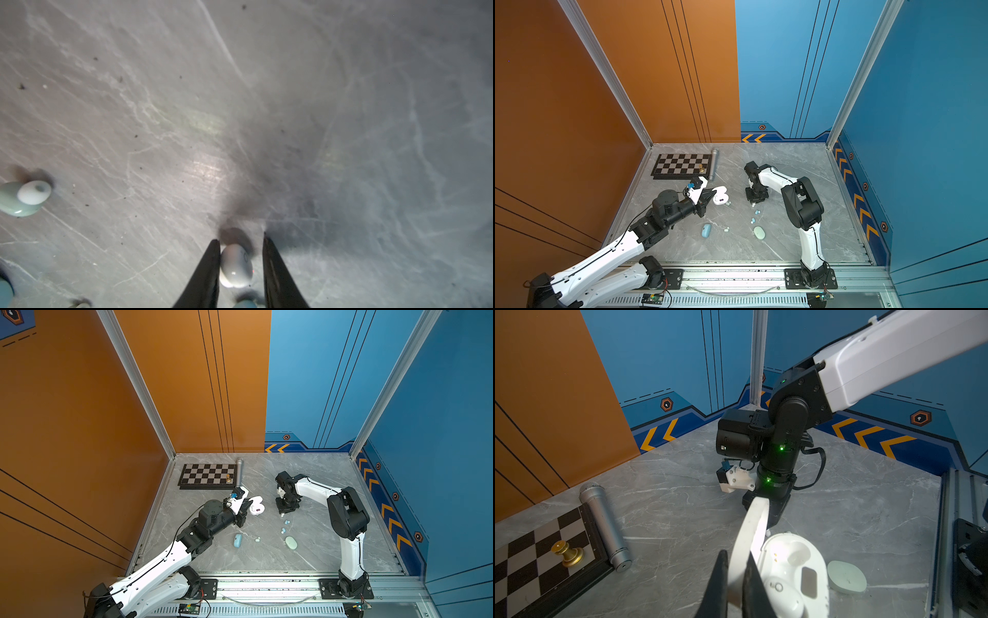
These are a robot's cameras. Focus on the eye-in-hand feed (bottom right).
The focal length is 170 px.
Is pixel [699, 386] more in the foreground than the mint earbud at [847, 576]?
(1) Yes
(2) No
2
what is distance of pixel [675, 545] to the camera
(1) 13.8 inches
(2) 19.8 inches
1
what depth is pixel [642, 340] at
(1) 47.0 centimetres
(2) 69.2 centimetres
1
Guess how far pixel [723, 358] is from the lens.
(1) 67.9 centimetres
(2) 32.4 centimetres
1
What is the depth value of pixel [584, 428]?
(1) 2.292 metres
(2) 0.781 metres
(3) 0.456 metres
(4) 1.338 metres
3
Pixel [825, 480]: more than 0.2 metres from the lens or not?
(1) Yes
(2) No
1
